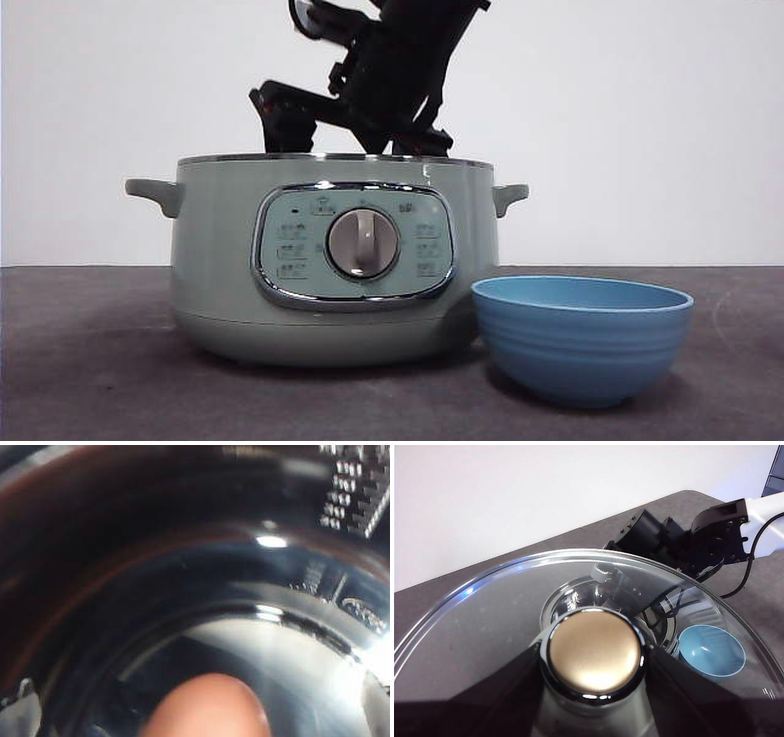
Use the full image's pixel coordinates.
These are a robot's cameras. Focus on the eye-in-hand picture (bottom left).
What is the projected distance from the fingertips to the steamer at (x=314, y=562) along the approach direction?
4.7cm from the fingertips.
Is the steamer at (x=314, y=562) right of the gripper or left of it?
Right, I think.
